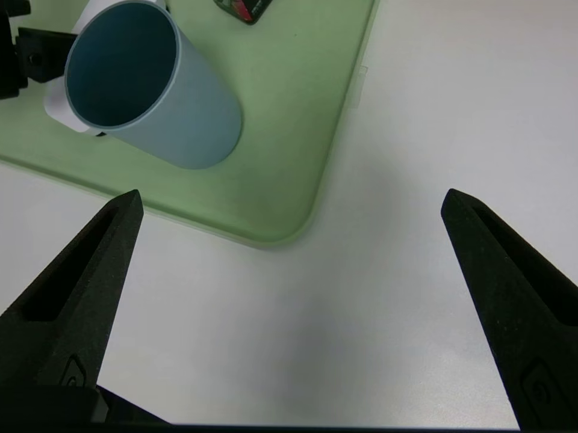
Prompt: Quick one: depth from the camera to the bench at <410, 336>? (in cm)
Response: 24.6 centimetres

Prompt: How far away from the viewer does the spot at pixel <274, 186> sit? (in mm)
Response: 278 millimetres

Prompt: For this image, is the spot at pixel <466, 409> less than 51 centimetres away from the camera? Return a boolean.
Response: true

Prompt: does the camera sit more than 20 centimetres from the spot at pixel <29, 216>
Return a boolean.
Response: true

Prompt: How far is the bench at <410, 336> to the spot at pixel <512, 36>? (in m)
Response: 0.199 metres

